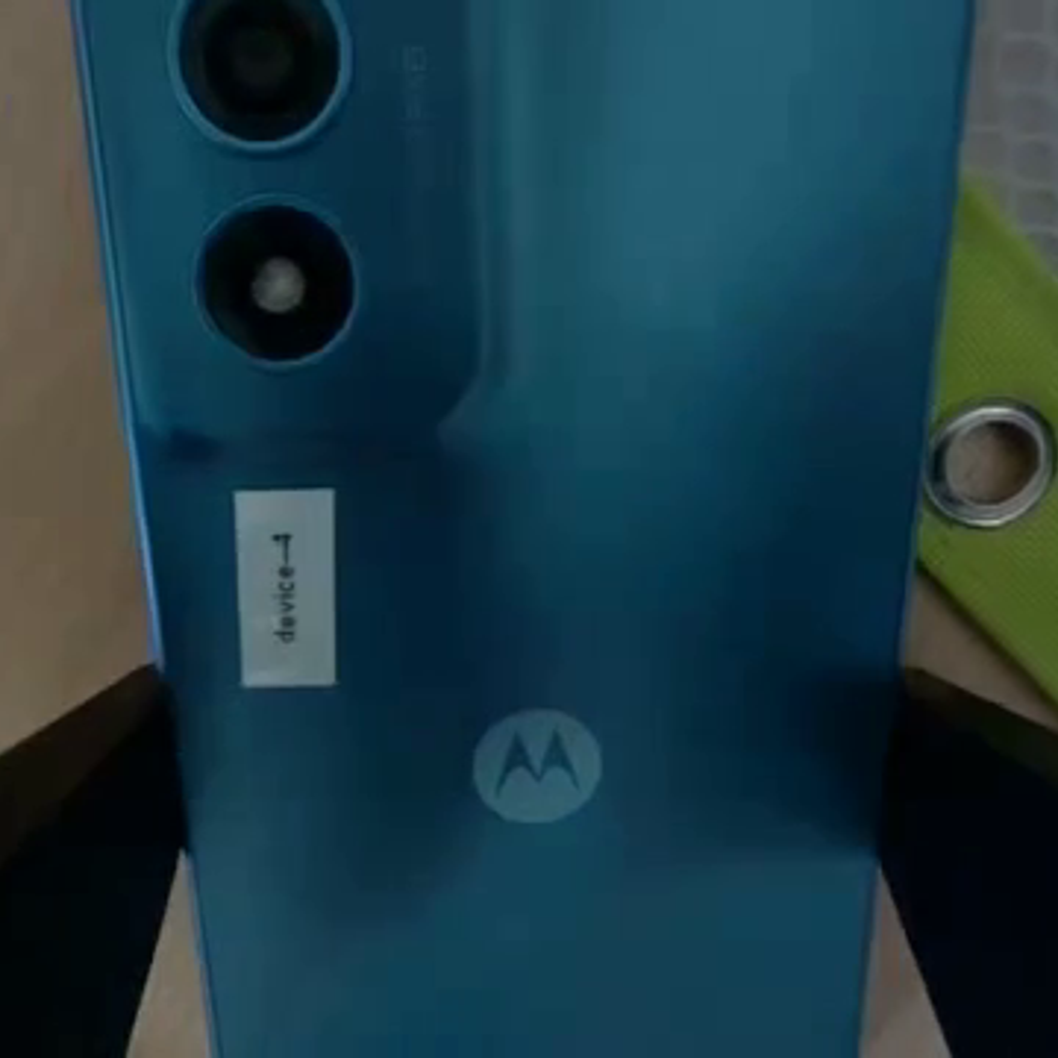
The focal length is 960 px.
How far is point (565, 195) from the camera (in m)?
0.073
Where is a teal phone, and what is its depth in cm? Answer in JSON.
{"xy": [536, 442], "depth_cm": 7.9}
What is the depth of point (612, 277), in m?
0.075
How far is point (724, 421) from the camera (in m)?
0.078
